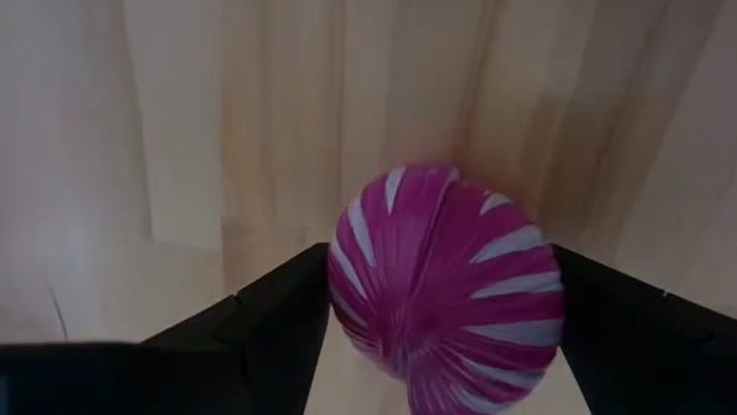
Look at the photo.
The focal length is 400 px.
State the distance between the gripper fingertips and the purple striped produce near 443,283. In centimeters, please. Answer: 2.6 cm
